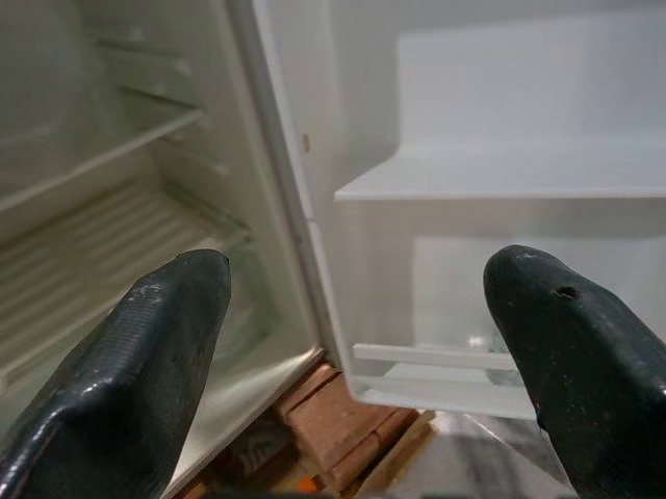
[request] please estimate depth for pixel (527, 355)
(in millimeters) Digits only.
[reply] 84
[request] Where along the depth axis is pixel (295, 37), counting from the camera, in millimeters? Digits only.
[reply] 324
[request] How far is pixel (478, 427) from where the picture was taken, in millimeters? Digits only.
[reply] 856
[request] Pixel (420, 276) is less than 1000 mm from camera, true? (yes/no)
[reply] yes
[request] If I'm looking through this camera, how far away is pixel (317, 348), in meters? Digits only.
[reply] 0.759
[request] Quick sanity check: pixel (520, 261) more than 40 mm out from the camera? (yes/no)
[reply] yes
